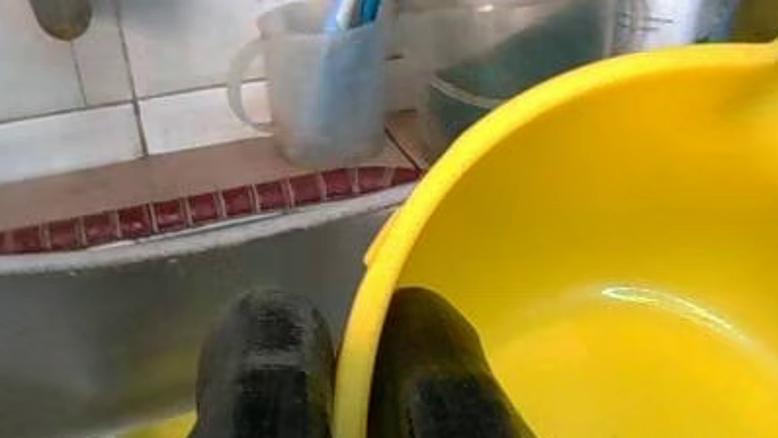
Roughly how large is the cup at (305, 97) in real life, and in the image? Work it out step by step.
Physical size ≈ 9.0 cm
Edges: (304, 164), (308, 0)
Apparent size = sqrt((308 - 304)^2 + (164 - 0)^2) = 164 px
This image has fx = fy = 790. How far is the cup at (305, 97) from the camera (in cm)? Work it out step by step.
Depth = focal length * physical size / apparent size = 790 * 9.0 / 164 = 43.4 cm
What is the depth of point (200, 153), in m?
0.48
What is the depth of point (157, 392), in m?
0.47
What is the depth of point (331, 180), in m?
0.44
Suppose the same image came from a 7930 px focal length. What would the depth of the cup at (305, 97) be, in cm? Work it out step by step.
Depth = focal length * physical size / apparent size = 7930 * 9.0 / 164 = 435.2 cm
